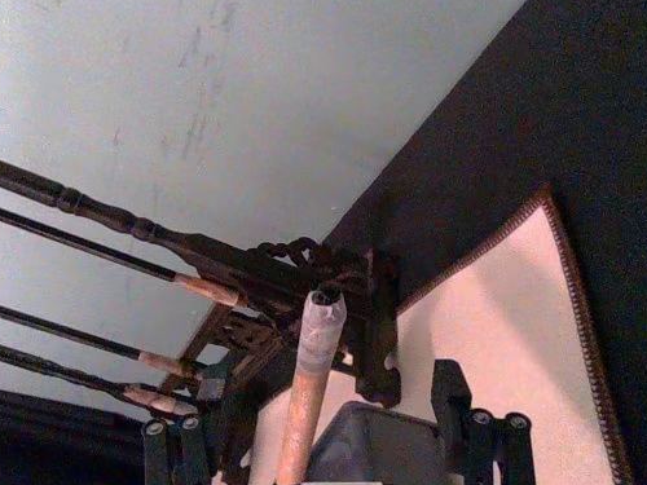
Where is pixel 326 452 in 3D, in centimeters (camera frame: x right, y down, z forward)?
(0.1, 9.7, 24.1)

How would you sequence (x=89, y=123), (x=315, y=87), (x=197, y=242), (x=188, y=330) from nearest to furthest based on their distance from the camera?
(x=197, y=242) < (x=315, y=87) < (x=89, y=123) < (x=188, y=330)

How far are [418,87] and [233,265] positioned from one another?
19.7cm

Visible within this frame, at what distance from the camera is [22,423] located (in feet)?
3.28

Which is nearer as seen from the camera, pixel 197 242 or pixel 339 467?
pixel 339 467

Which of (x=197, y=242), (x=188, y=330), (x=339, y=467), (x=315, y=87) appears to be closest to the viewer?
(x=339, y=467)

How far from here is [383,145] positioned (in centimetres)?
42.3

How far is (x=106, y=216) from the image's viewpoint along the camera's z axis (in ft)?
0.87

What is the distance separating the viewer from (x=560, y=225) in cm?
21.3

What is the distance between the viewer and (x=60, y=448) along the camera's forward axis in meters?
1.01

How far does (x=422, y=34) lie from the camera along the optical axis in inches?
13.43

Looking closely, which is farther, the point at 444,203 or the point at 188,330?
the point at 188,330

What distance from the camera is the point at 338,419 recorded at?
0.775 ft

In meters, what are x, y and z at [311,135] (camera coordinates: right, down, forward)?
(-0.010, -0.090, 0.421)

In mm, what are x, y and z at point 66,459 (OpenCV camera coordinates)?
(-514, 434, 1016)

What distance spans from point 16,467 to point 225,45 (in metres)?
0.99

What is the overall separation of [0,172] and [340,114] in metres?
0.24

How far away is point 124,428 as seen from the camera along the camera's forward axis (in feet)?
3.51

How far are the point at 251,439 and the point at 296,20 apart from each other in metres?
0.38

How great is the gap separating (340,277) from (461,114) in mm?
135

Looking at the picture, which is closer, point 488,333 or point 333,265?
point 488,333

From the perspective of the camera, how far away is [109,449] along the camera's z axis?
41.11 inches

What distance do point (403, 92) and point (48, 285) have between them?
0.54 meters
